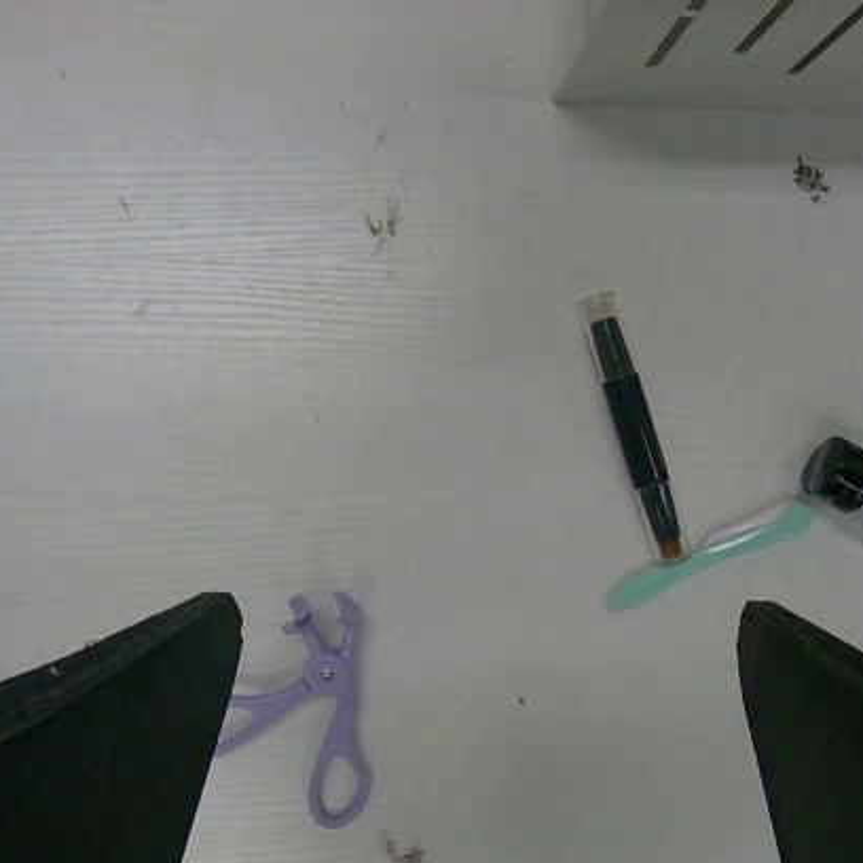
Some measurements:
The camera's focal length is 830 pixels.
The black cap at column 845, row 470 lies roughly two hundred fifty-eight millimetres from the fingertips.
